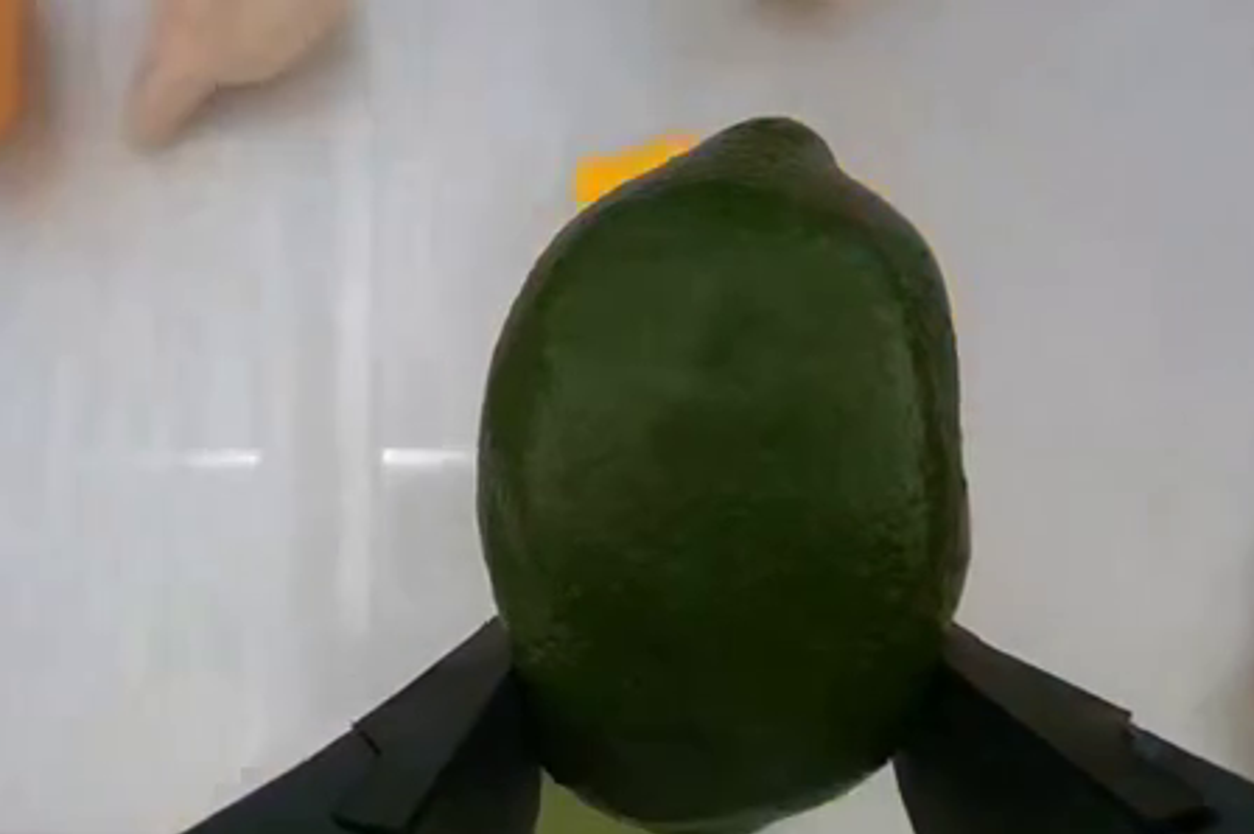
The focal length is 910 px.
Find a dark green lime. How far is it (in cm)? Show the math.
Location: (723, 479)
Edge pixels: (481, 541), (960, 466)
Apparent size = √((960 - 481)² + (541 - 466)²) = 485 px
Physical size ≈ 4.7 cm
Distance from the camera = focal length × physical size / apparent size = 910 × 4.7 / 485 = 8.8 cm
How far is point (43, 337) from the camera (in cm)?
24.9
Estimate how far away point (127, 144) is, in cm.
24.7
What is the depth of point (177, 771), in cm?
26.2
